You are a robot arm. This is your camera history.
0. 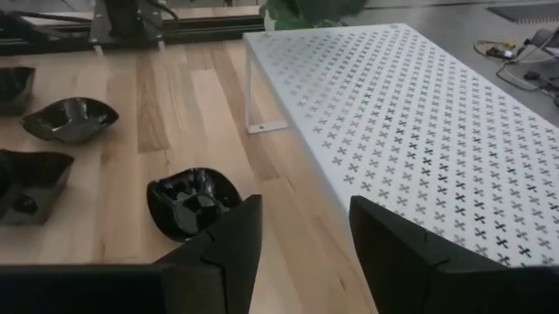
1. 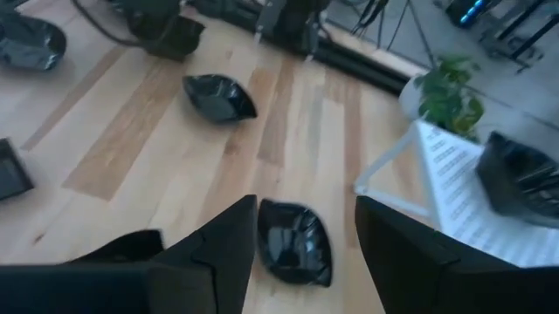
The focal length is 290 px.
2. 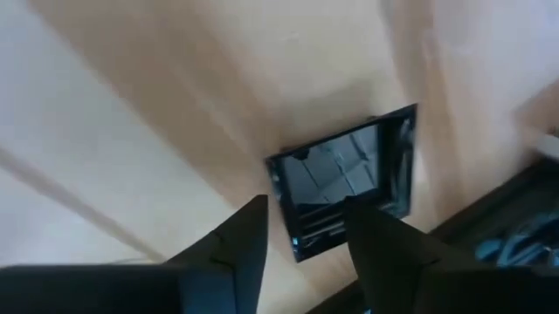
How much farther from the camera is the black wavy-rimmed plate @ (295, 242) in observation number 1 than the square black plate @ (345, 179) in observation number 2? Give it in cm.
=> 16.8 cm
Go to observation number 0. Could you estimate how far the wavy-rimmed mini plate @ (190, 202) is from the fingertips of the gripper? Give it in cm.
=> 21.7 cm
